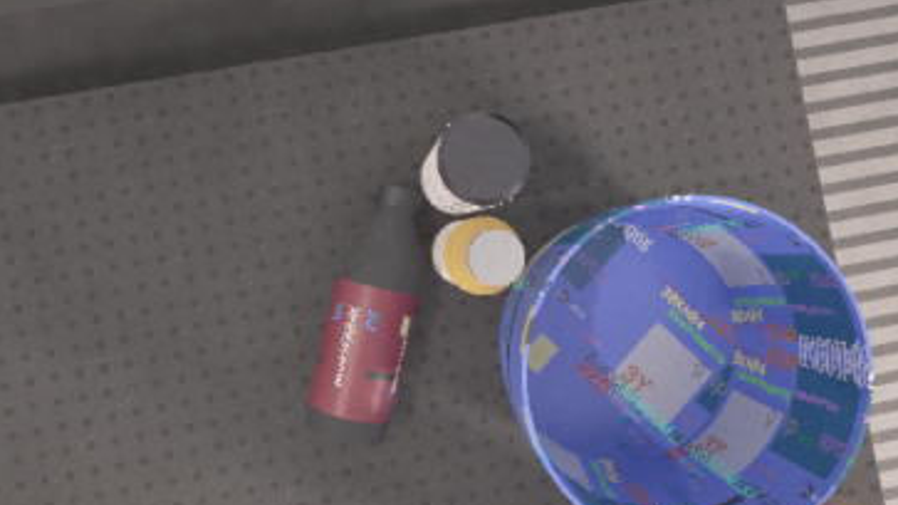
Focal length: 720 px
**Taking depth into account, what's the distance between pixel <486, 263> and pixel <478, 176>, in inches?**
1.9

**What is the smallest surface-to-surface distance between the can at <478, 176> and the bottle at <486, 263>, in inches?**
0.2

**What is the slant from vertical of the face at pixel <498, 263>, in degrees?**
90

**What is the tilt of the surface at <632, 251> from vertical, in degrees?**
90

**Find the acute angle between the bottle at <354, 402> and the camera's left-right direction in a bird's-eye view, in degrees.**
77

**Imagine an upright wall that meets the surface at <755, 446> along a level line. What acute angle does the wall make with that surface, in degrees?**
5

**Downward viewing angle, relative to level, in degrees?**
84

